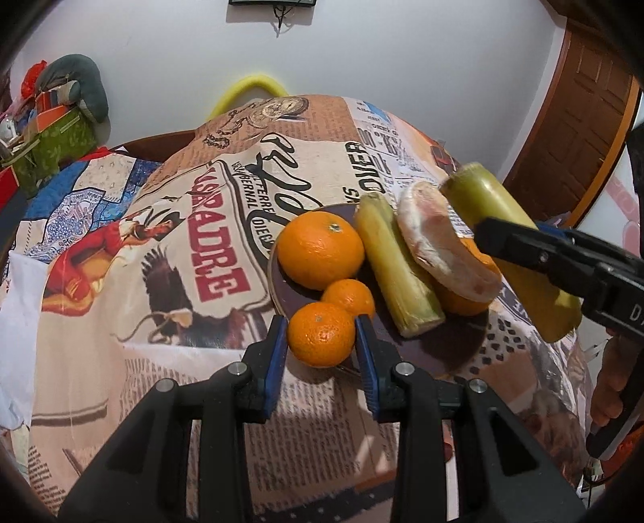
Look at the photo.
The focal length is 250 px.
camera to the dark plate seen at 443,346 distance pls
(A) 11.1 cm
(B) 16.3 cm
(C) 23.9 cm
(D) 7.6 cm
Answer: B
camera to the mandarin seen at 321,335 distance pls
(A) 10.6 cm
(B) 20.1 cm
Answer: A
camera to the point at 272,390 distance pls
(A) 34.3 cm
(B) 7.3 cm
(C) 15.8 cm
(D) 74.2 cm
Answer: B
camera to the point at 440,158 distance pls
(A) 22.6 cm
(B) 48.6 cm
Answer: B
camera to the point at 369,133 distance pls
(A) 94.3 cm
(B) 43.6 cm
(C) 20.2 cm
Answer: B
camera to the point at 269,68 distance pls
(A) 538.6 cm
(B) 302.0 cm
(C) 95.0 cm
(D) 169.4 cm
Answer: C
